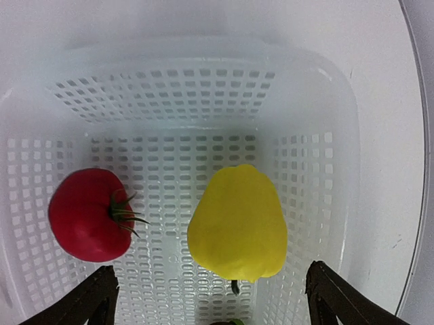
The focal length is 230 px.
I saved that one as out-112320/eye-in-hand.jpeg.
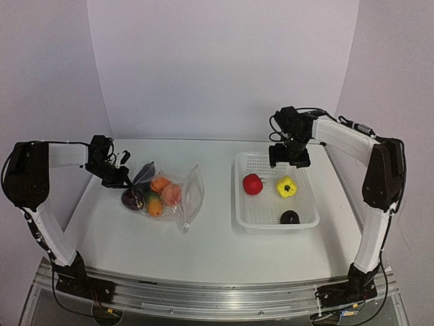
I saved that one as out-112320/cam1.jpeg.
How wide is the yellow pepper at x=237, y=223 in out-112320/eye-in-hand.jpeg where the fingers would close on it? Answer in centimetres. 7.7 centimeters
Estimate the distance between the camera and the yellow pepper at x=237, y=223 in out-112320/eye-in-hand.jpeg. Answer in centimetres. 16.2 centimeters
